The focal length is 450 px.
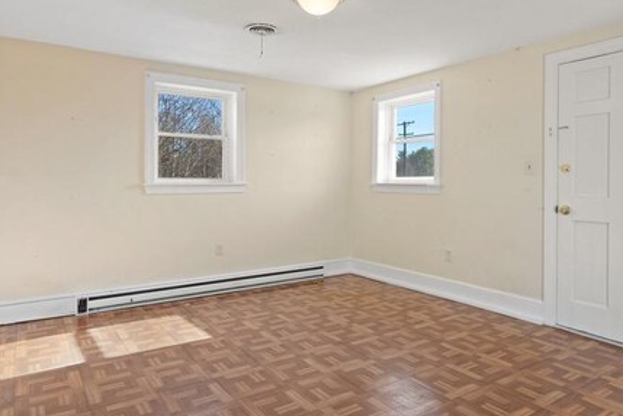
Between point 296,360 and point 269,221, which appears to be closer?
point 296,360

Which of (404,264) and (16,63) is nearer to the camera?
(16,63)

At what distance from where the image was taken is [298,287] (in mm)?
4981

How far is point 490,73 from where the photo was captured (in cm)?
401

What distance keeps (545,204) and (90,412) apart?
3470 mm

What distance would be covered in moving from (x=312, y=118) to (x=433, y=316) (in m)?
2.74

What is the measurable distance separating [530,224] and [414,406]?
2.14 m

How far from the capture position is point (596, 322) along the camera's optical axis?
3.32m

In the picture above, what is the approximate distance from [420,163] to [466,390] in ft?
9.54

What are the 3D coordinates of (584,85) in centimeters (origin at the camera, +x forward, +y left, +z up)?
(331, -209, 94)

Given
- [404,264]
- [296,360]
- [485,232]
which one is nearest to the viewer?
[296,360]

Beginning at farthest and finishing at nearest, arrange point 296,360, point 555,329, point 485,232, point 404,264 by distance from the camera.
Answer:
point 404,264 → point 485,232 → point 555,329 → point 296,360

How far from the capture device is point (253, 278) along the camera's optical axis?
4.93m

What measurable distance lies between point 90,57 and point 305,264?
310cm

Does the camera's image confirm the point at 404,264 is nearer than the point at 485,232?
No

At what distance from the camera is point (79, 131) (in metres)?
3.97

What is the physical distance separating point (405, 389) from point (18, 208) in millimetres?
3356

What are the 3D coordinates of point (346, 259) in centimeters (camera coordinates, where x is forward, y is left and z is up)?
(572, -45, -65)

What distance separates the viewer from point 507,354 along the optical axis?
9.87 feet

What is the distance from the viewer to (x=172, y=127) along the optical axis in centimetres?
452

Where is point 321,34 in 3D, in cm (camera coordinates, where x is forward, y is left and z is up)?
(350, -8, 139)

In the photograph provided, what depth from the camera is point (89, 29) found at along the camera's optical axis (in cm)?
344

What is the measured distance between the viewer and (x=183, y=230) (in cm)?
455
